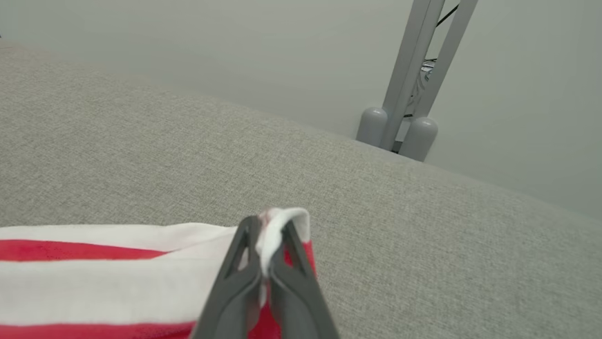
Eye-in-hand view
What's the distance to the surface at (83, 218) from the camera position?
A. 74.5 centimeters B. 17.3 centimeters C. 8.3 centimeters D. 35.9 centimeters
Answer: B
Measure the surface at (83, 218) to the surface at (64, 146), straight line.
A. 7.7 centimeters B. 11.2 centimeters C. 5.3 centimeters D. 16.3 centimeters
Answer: A
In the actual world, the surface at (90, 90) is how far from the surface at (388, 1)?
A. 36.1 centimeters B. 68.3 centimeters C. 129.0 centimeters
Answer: A
